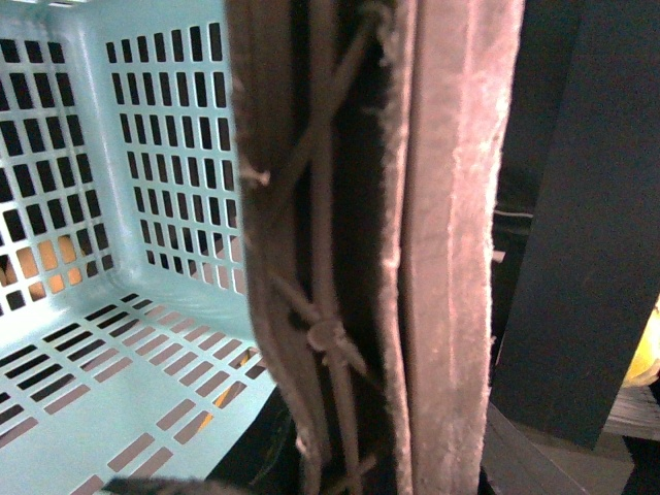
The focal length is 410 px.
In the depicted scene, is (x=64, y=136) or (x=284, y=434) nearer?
(x=284, y=434)

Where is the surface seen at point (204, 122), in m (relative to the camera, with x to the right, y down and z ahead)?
(-0.088, -0.092, 0.289)

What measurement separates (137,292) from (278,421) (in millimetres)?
312

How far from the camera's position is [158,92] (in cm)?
29.2

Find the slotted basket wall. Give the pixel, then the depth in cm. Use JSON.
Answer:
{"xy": [155, 155], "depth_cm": 31.7}

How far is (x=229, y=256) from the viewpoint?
1.057 feet

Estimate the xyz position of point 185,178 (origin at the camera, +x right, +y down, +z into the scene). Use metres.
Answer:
(-0.110, -0.057, 0.313)

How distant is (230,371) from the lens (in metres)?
0.276

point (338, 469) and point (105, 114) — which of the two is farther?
point (105, 114)

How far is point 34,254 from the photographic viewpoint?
29.8 cm

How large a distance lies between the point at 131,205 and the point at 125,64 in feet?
0.353

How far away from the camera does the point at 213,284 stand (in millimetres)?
344

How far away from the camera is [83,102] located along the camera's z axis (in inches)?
11.79

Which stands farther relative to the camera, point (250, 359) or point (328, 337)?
point (250, 359)

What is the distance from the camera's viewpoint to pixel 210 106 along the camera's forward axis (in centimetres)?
27.8

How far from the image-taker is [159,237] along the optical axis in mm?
351

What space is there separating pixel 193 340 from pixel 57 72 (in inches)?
8.34

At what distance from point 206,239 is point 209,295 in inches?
1.87
